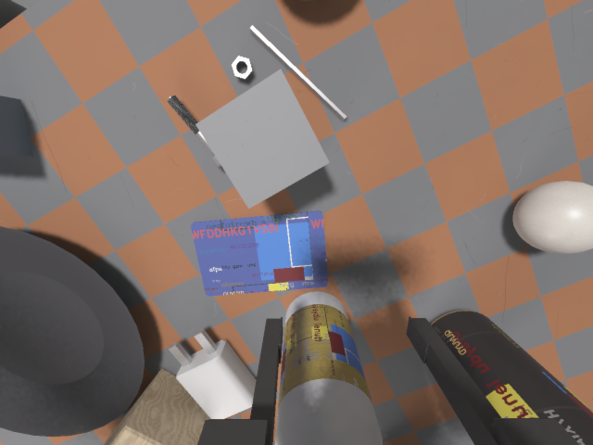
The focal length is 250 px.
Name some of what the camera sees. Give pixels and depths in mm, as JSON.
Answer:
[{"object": "charger", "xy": [215, 377], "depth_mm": 173}, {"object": "ball", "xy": [557, 217], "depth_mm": 127}, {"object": "bottle", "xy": [322, 378], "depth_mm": 110}, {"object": "bolt", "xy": [191, 122], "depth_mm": 140}, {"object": "card", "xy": [261, 253], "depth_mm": 169}, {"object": "can", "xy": [511, 375], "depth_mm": 126}]

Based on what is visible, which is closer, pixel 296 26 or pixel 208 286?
pixel 296 26

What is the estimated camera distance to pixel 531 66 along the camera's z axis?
0.453ft

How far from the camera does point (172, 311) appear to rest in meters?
0.183

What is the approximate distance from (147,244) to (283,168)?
0.116m

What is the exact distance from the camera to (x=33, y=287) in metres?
0.175

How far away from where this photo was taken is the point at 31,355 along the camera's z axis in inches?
7.51

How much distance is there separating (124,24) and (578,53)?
24.3 centimetres

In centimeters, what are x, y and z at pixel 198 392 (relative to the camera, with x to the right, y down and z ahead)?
(-6.8, 11.8, 17.7)

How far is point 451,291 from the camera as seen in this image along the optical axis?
0.577 ft

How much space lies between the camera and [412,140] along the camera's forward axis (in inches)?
5.88

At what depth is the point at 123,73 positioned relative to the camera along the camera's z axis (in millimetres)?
142

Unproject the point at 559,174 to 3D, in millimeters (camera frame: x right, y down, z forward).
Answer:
(159, -29, 154)

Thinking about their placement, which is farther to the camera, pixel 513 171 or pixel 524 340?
pixel 524 340

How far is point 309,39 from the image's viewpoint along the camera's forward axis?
0.136 metres

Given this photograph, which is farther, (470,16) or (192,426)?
(192,426)

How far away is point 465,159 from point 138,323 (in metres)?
0.246

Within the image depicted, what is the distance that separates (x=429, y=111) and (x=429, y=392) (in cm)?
20.7
